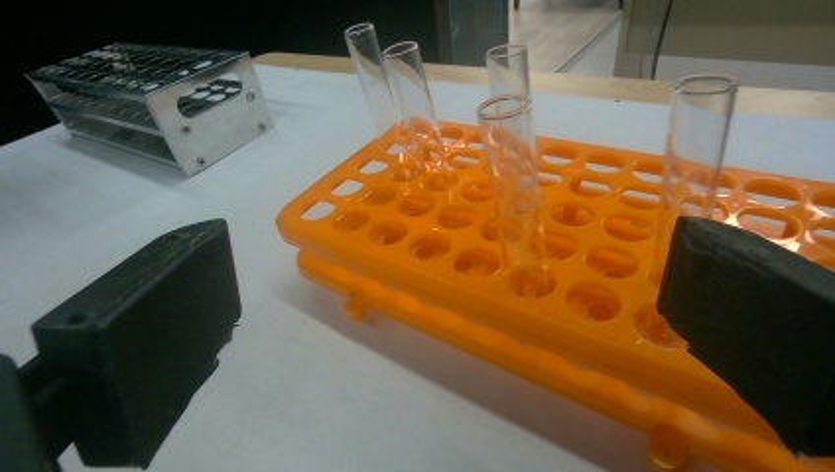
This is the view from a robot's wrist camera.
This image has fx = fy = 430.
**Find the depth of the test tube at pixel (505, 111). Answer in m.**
0.123 metres

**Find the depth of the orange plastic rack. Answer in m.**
0.197 metres

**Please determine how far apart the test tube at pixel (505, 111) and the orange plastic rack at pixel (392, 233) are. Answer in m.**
0.089 metres

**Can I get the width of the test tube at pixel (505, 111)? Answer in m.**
0.014 metres

